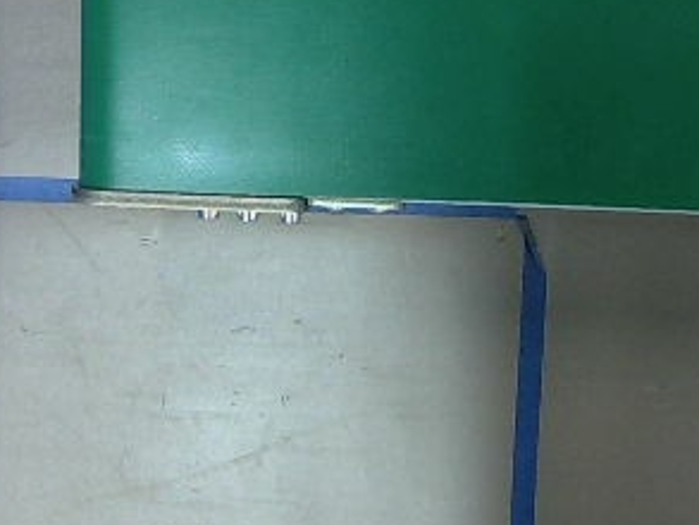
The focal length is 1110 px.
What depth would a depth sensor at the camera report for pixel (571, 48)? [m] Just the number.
0.365
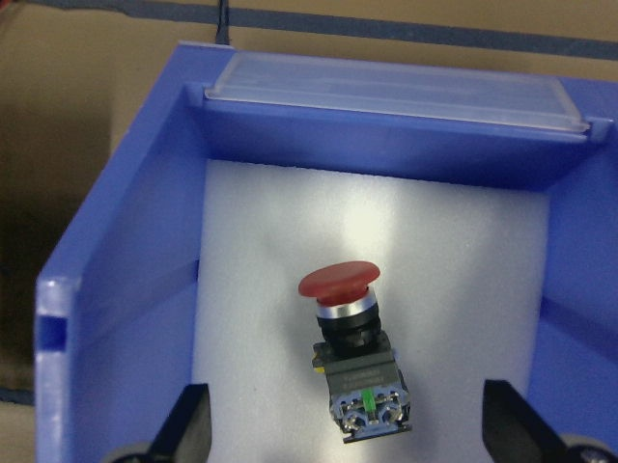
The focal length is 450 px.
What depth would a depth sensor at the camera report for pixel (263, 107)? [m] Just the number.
0.188
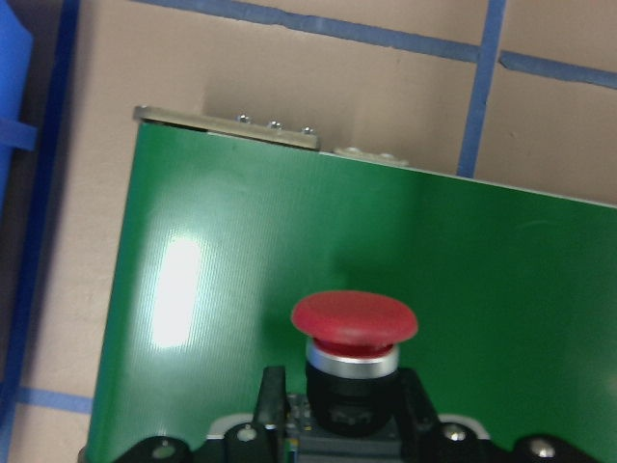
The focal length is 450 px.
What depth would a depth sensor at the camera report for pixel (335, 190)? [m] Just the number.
0.190
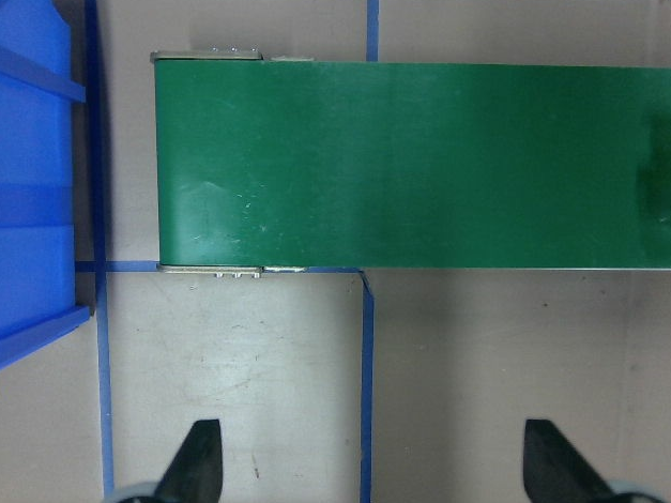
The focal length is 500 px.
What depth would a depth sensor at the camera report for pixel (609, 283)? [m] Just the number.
0.449
